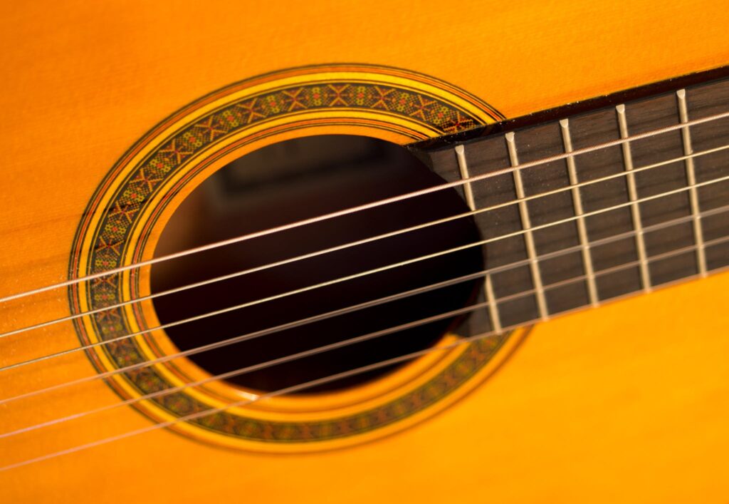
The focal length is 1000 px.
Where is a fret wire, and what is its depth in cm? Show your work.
Pixel: (473, 207)
Edge pixels: (458, 145), (497, 331)
Apparent size = sqrt((497 - 458)**2 + (331 - 145)**2) = 190 px
Real size ~ 4.6 cm
Distance from the camera = focal length * real size / apparent size = 1000 * 4.6 / 190 = 24.2 cm
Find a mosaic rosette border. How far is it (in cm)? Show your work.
Pixel: (168, 170)
Edge pixels: (117, 388), (416, 89)
Apparent size = sqrt((416 - 117)**2 + (388 - 89)**2) = 423 px
Real size ~ 9.9 cm
Distance from the camera = focal length * real size / apparent size = 1000 * 9.9 / 423 = 23.4 cm
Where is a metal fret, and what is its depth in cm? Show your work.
Pixel: (527, 229)
Edge pixels: (509, 134), (545, 319)
Apparent size = sqrt((545 - 509)**2 + (319 - 134)**2) = 188 px
Real size ~ 4.5 cm
Distance from the camera = focal length * real size / apparent size = 1000 * 4.5 / 188 = 23.9 cm
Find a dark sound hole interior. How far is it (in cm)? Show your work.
Pixel: (297, 199)
Edge pixels: (151, 290), (475, 229)
Apparent size = sqrt((475 - 151)**2 + (290 - 229)**2) = 330 px
Real size ~ 9.4 cm
Distance from the camera = focal length * real size / apparent size = 1000 * 9.4 / 330 = 28.5 cm
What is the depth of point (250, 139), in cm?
23.2
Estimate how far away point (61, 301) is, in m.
0.237
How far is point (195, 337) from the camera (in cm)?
27.5
